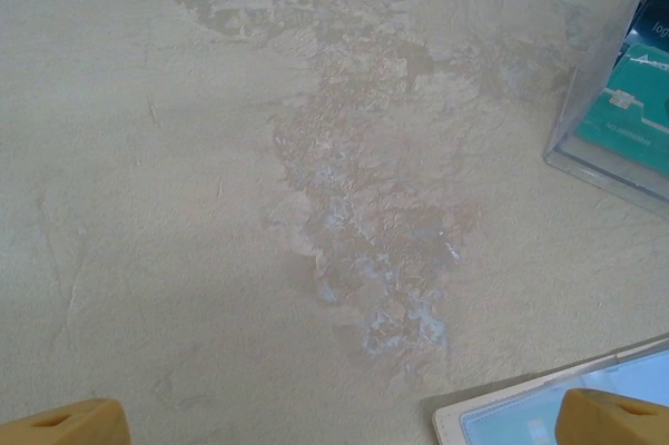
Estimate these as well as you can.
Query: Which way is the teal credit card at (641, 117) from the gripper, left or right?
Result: right
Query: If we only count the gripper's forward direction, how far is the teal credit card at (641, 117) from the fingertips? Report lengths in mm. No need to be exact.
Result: about 187 millimeters
